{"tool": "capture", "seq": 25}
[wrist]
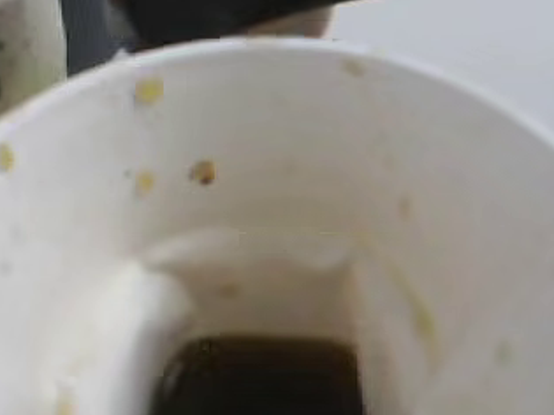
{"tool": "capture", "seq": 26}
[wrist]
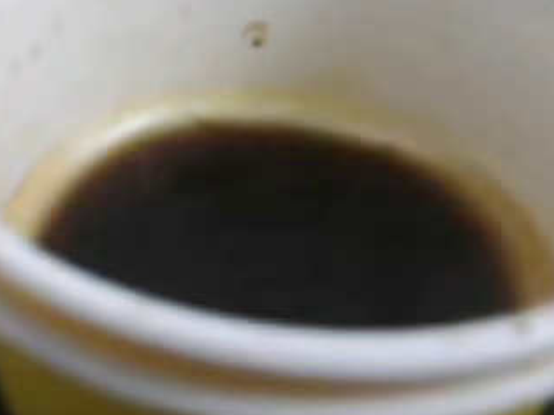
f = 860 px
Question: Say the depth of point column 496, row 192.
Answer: 101 millimeters

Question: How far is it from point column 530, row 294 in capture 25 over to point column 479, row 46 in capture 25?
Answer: 358 millimeters

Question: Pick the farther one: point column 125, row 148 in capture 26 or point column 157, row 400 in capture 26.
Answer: point column 125, row 148 in capture 26

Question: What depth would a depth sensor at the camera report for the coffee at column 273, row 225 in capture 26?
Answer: 102 millimeters

